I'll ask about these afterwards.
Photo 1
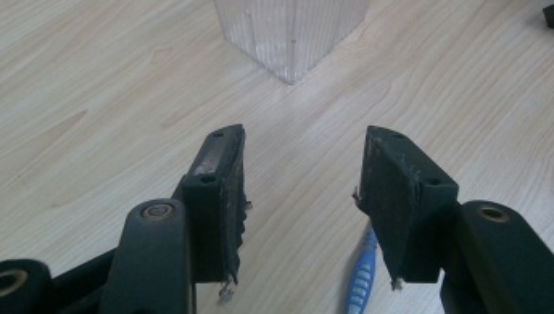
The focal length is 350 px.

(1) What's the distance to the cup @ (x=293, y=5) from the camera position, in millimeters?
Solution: 194
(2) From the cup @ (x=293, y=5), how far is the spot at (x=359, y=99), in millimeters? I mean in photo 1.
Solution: 98
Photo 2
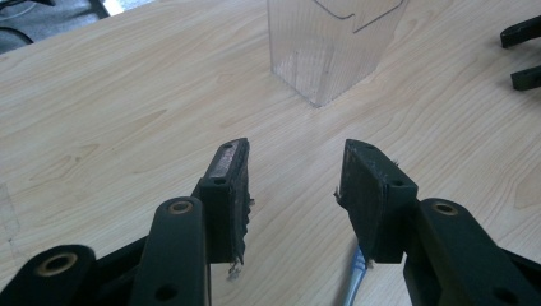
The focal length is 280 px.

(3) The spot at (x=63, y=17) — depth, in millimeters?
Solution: 1353
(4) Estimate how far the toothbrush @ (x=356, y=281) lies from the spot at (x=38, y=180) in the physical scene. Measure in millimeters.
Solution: 280
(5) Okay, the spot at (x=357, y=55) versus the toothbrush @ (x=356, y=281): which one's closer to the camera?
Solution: toothbrush @ (x=356, y=281)
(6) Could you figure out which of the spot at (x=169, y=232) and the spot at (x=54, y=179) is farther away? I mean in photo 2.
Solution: spot at (x=54, y=179)
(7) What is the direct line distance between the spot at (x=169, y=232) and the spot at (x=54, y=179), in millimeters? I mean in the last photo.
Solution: 250
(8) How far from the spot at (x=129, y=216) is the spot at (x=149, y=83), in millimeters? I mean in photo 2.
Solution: 153
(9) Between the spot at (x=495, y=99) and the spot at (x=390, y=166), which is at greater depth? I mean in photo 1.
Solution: spot at (x=495, y=99)
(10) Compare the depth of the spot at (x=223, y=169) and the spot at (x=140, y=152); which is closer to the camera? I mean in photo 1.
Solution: spot at (x=223, y=169)
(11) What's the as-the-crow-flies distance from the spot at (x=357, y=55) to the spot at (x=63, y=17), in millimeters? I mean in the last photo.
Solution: 1659
